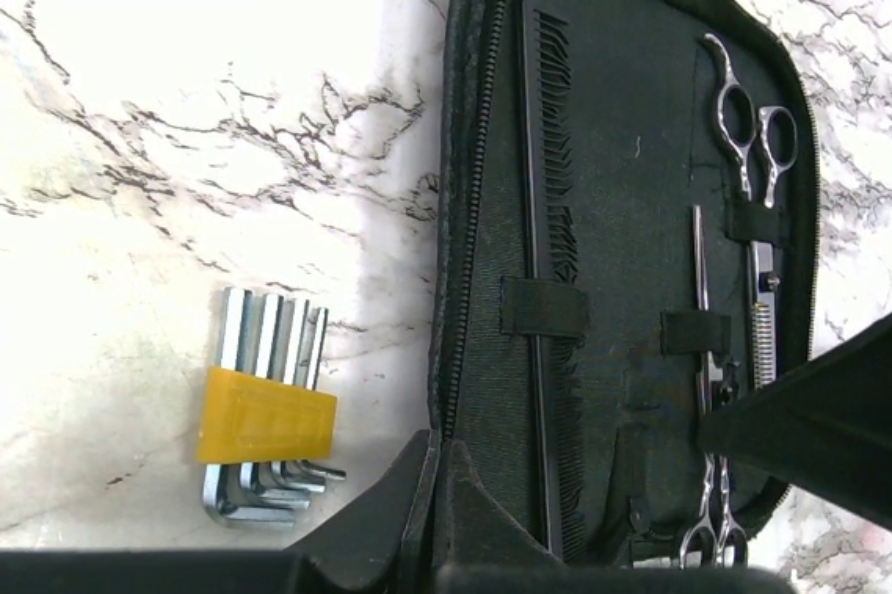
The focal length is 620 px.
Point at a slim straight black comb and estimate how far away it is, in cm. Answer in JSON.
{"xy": [546, 74], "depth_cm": 18.4}
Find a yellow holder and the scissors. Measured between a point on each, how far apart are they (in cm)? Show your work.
Yellow holder: pixel (257, 419), depth ≈ 15.0 cm
Scissors: pixel (737, 140), depth ≈ 24.1 cm
Offset in the image plane ≈ 19.0 cm
Depth offset = 24.1 − 15.0 = 9.1 cm
Distance = √(offset in the image plane² + depth offset²) = √(19.0² + 9.1²) = 21.1 cm
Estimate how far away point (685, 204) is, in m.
0.226
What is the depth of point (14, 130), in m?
0.130
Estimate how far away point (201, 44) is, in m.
0.148
